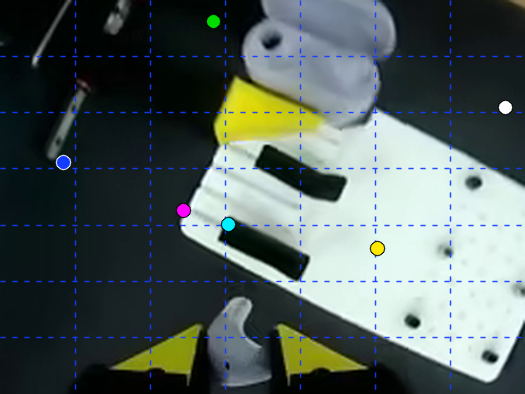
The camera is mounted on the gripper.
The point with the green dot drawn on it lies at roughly 0.37 m from the camera.
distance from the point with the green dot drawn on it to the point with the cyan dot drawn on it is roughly 0.19 m
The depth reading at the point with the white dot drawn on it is 0.34 m.
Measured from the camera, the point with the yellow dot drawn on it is 0.32 m away.
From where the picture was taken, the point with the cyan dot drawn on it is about 0.31 m away.
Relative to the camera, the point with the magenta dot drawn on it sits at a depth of 0.35 m.
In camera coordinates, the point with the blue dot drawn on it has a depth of 0.36 m.
